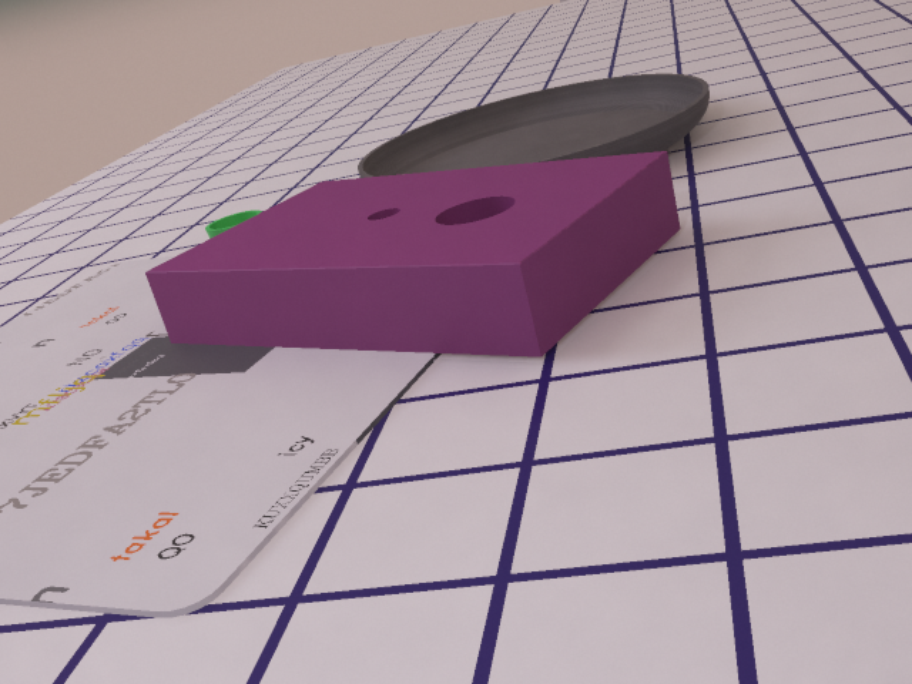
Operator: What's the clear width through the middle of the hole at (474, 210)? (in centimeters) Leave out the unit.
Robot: 3.6
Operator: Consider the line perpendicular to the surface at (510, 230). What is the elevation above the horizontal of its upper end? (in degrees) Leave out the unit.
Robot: 90
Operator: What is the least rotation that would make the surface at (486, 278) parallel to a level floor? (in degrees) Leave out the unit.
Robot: 90
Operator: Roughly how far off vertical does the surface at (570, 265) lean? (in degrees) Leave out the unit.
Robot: 0
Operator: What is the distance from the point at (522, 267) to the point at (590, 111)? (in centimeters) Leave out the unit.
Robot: 41.3
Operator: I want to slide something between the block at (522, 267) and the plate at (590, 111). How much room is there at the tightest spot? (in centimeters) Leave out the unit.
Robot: 2.9
